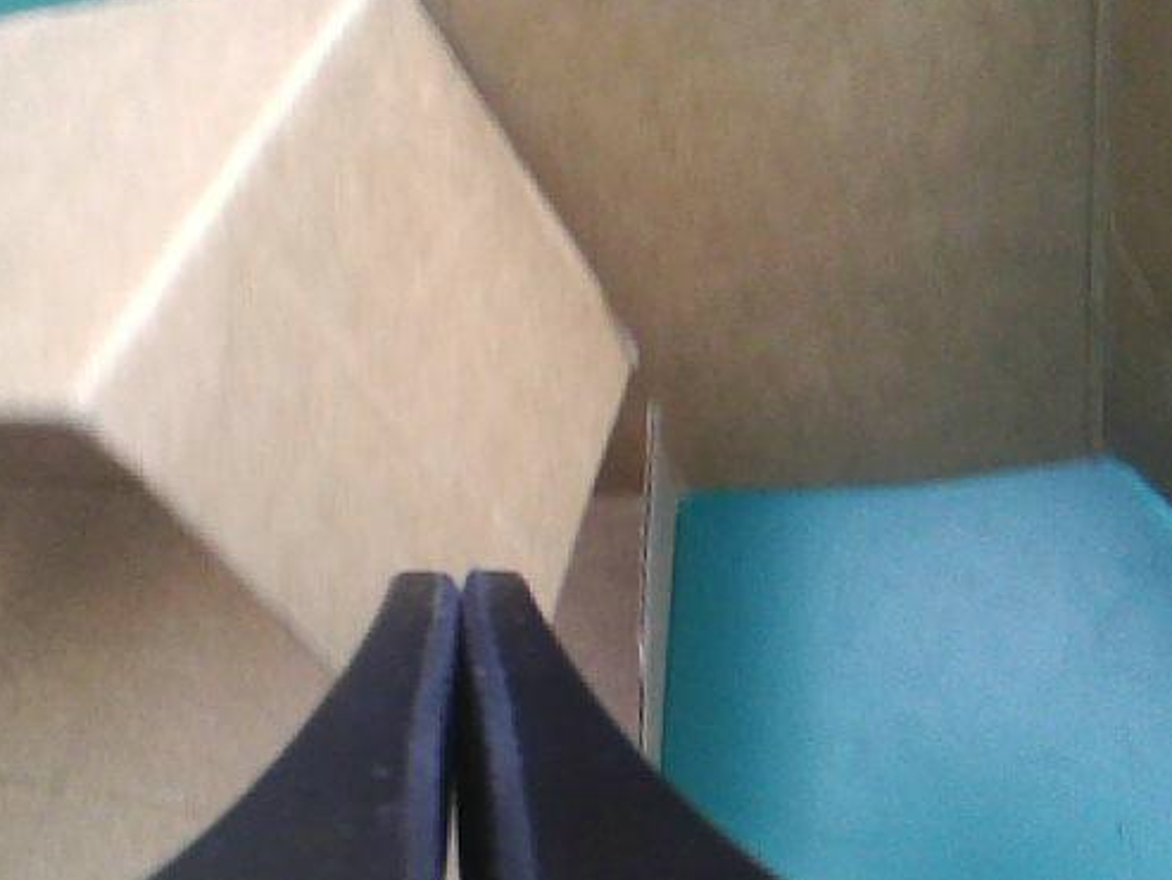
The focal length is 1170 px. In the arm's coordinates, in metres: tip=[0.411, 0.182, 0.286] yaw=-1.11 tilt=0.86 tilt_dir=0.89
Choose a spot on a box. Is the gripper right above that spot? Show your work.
Box: pixel (307, 308)
Spot straight below the gripper: (797, 775)
Gap right in the image: about -0.041 m
Gap up in the image: about 0.061 m
Image right, in the arm's axes = (cos(yaw), sin(yaw)) = (cos(-1.11), sin(-1.11)) = (0.445, -0.896)
Image up, in the arm's axes = (-sin(yaw), cos(yaw)) = (0.896, 0.445)
Move = gap right * image right + gap up * image up = -0.041 * (0.445, -0.896) + 0.061 * (0.896, 0.445) = (0.036, 0.064) m
New position = tip + move = (0.411, 0.182) + (0.036, 0.064) = (0.447, 0.246) m
Distance to move = sqrt(0.036^2 + 0.064^2) = 0.073 m
Lined up (within 0.02 m)? 0.073 >= 0.02, so no
